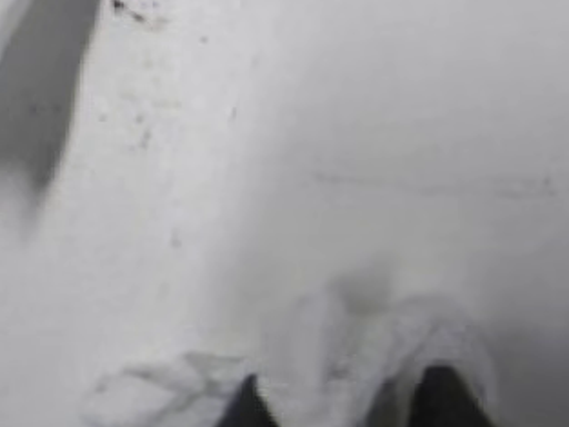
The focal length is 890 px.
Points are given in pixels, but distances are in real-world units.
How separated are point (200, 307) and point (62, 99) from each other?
0.114 ft

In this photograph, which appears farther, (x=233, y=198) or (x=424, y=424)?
(x=233, y=198)

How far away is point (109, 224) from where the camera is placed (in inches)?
5.06

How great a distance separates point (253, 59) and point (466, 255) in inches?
1.59

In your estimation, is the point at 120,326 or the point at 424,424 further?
the point at 120,326

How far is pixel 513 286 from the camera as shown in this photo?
125mm

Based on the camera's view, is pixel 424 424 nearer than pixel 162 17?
Yes

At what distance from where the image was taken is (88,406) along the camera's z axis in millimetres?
129

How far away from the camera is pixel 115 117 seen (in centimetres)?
12.8

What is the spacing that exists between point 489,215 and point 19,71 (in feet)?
0.224

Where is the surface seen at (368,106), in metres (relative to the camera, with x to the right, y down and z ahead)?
(0.012, -0.015, 0.125)

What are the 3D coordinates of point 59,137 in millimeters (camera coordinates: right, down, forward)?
(-31, -10, 129)

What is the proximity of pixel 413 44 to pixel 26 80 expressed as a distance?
0.054 meters

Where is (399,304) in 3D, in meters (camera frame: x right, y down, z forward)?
(0.016, 0.013, 0.125)

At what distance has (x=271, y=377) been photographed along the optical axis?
109 mm

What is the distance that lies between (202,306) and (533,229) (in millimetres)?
48

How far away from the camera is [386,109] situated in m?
0.124

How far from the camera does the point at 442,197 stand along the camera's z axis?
0.409 feet

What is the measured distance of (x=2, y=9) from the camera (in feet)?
0.413

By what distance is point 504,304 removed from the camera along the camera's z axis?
125mm

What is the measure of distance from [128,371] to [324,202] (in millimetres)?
37
